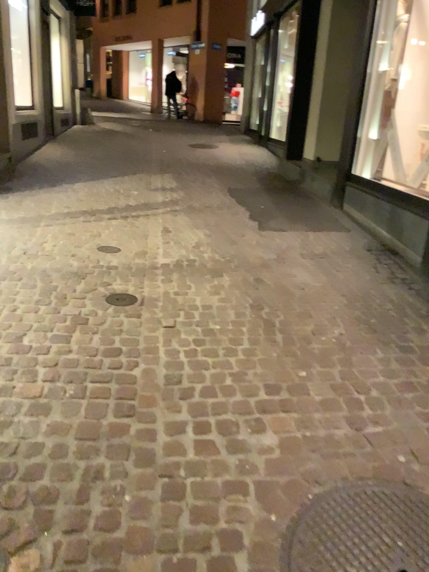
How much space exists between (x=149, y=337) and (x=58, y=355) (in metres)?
0.50

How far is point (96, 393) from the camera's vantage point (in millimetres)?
2098

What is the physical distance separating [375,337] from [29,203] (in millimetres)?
3793

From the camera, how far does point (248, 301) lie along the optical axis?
10.1ft

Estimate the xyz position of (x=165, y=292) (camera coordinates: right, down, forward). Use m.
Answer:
(-0.32, 0.09, 3.14)

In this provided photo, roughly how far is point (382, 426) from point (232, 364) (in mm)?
761

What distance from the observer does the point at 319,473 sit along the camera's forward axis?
1.74 metres

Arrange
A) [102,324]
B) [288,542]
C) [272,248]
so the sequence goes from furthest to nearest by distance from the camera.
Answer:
[272,248]
[102,324]
[288,542]

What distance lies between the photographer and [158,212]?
4.95 metres

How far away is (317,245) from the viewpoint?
13.6 ft

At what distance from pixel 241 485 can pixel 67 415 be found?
0.77 metres

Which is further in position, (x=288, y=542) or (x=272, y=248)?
(x=272, y=248)

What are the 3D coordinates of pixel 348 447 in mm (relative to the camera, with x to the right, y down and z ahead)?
(534, 662, 1870)

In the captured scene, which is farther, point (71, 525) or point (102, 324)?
point (102, 324)

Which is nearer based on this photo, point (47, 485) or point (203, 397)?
point (47, 485)

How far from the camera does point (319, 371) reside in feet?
7.72

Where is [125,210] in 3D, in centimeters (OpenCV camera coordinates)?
(-93, -73, 495)

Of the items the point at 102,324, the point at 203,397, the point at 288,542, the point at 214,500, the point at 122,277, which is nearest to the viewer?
the point at 288,542

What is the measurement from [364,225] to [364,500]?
3559 millimetres

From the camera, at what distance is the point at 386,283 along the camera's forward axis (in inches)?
135

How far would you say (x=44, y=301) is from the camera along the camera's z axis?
2.84 meters

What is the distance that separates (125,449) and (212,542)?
50 centimetres

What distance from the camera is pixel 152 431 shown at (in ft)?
6.26
